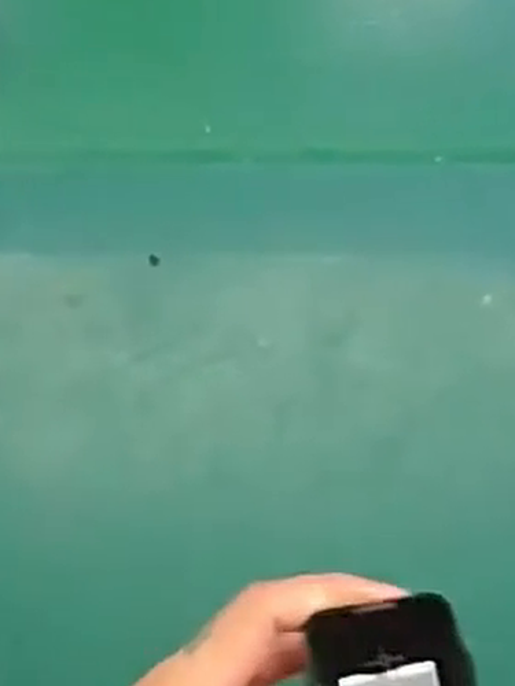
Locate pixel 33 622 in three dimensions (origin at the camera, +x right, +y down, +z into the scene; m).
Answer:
(-0.090, 0.111, 0.418)

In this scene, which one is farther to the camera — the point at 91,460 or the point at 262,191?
the point at 262,191

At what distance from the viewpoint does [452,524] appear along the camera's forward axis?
42.9 centimetres

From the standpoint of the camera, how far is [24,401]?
0.429 m

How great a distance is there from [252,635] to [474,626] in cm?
15.2

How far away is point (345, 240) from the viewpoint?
0.474 m

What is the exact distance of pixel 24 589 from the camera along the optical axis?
0.420 m

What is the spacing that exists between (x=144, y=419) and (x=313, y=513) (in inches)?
3.13

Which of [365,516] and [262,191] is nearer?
[365,516]

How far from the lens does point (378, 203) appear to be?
488mm

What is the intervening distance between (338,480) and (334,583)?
0.130m

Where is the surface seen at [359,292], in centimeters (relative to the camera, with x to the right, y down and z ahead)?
(4.5, -2.3, 46.2)

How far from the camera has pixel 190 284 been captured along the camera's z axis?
45.8cm

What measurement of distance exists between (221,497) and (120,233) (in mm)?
130

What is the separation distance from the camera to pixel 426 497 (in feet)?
1.418

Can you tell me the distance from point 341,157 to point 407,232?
0.057m

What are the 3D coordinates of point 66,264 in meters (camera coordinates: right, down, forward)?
(-0.087, -0.036, 0.458)

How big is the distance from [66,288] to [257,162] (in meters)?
0.121

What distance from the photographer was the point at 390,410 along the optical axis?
442 millimetres

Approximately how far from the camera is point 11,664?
415 millimetres
